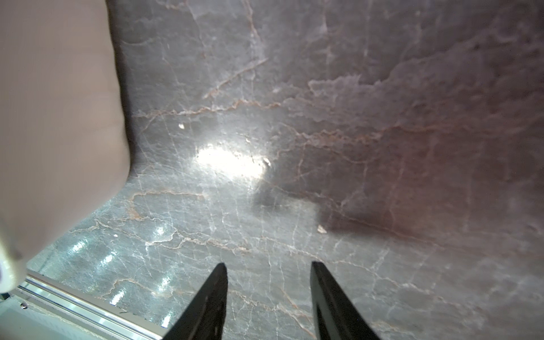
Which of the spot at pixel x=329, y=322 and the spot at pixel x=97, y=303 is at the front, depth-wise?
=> The spot at pixel x=329, y=322
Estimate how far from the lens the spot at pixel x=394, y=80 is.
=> 0.074m
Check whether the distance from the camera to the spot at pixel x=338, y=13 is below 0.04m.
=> Nope
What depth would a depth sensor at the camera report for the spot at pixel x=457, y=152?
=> 0.079m
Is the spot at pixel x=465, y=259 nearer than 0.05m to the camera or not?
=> Nope
